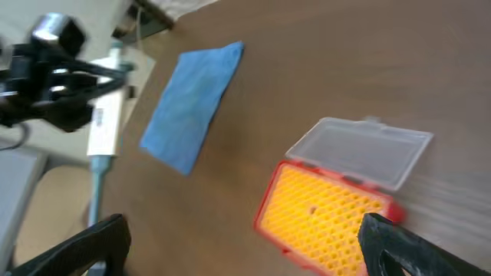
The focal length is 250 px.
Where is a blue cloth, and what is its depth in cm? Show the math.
Position in the image: (176, 130)
Opposite edges: (163, 161), (213, 49)
Span in the image = √((213 − 163)² + (161 − 49)²) = 123 px
Real span ≈ 30.6 cm
Depth = focal length × real span / span in the image = 250 × 30.6 / 123 = 62.2 cm
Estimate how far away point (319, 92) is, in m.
0.367
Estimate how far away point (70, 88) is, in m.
0.278
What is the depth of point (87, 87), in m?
0.292
